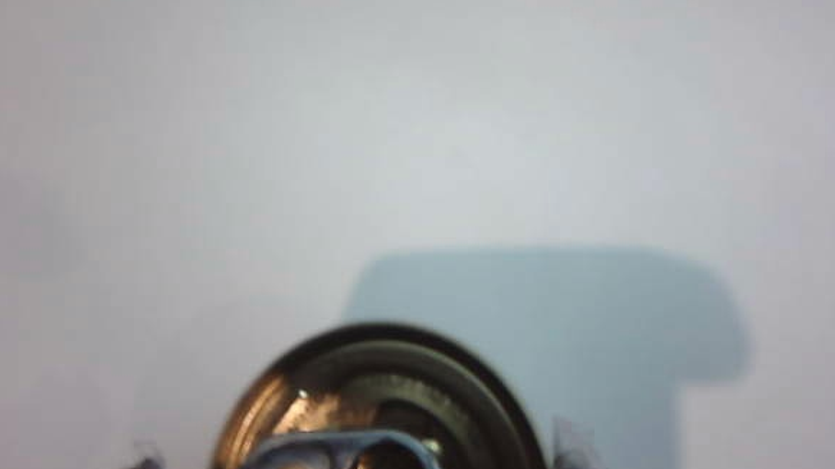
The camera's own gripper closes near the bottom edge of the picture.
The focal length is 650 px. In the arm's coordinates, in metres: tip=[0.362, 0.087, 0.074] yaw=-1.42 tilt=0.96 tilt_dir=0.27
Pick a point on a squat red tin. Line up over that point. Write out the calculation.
Squat red tin: pixel (379, 451)
Spot straight below the gripper: (368, 468)
Gap right in the image ≈ 0.002 m
Gap up in the image ≈ 0.003 m
Image right, in the arm's axes = (cos(yaw), sin(yaw)) = (cos(-1.42), sin(-1.42)) = (0.150, -0.989)
Image up, in the arm's axes = (-sin(yaw), cos(yaw)) = (0.989, 0.150)
Move = gap right × image right + gap up × image up = 0.002 × (0.150, -0.989) + 0.003 × (0.989, 0.150) = (0.003, -0.002) m
Goal = tip + move = (0.362, 0.087) + (0.003, -0.002) = (0.365, 0.085) m
Length of the move = √(0.003² + (-0.002)²) = 0.004 m
Lined up before the move (within 0.02 m)? 0.004 < 0.02, so yes
